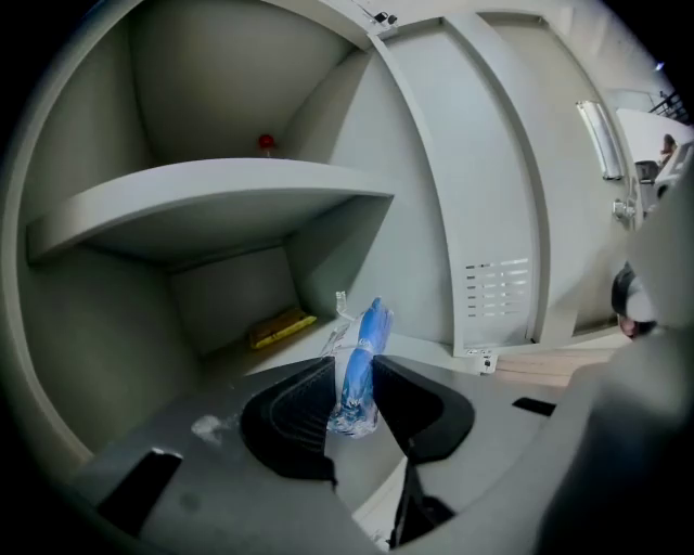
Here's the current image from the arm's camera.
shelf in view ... yes
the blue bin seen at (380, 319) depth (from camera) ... not visible
